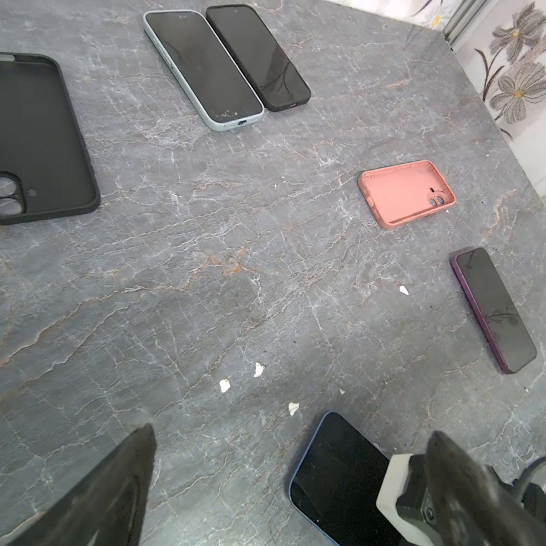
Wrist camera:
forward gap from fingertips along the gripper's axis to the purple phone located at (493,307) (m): 0.261
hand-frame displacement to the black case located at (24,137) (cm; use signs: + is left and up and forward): (20.9, 6.7, 20.2)
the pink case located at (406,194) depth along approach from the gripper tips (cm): 34.6
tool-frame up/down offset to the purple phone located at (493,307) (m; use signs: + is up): -0.126
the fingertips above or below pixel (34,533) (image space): above
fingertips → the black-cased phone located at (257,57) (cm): 41.4
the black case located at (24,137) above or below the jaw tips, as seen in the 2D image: above
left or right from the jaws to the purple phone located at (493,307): right
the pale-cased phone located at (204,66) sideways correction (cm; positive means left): 9.1
